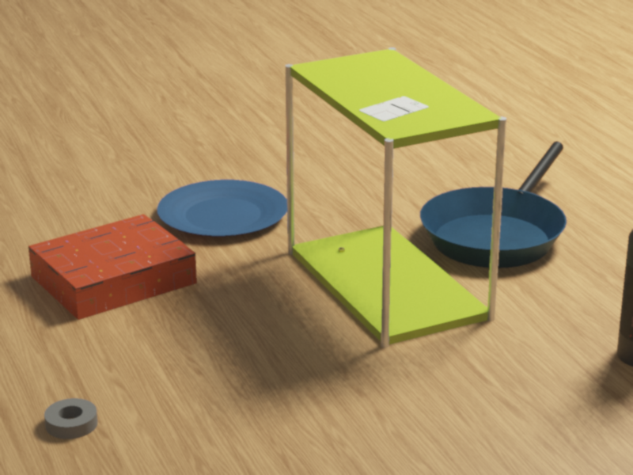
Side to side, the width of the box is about 0.23 meters.
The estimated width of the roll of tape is 0.07 meters.
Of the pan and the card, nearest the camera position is the card.
